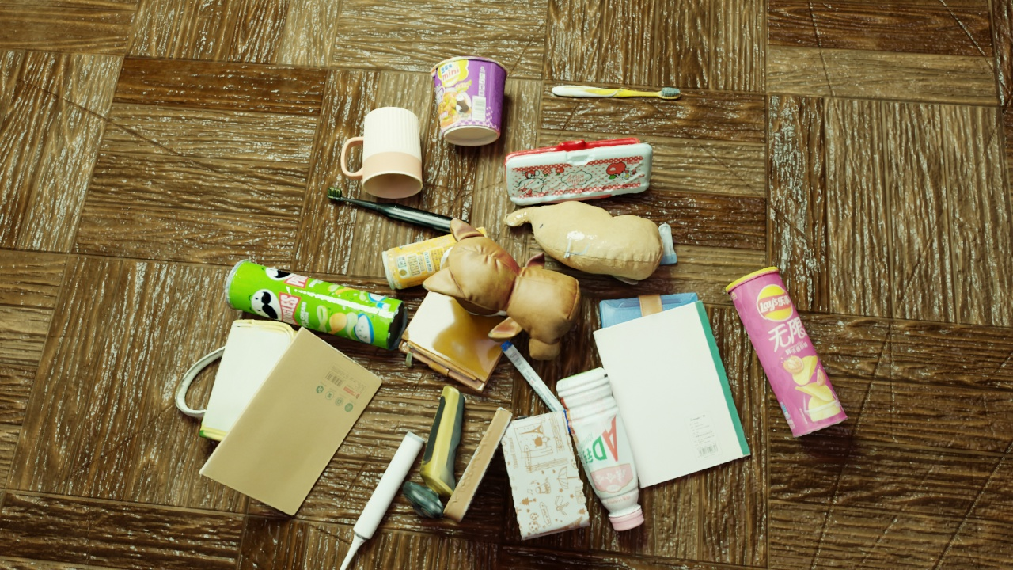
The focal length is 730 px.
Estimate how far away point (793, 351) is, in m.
0.90
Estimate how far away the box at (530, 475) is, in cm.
85.7
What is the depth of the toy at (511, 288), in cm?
94.0
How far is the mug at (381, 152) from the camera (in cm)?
103.8
